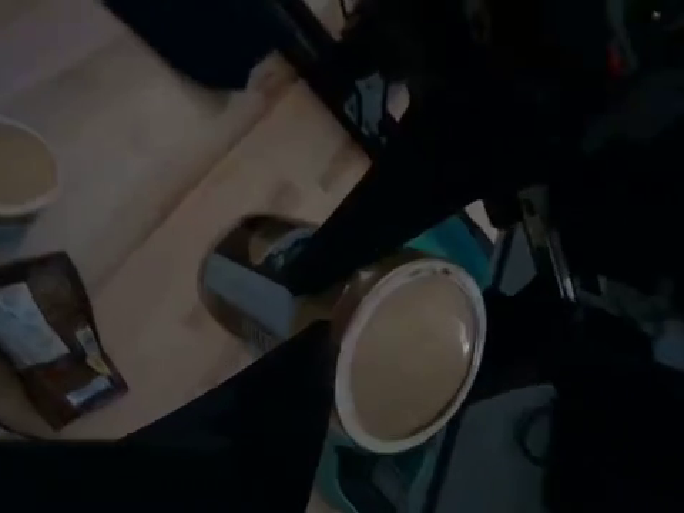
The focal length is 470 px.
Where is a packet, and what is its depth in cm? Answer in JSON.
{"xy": [24, 301], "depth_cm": 33.0}
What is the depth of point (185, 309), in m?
0.422
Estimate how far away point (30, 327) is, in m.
0.326
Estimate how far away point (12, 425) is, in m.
0.317
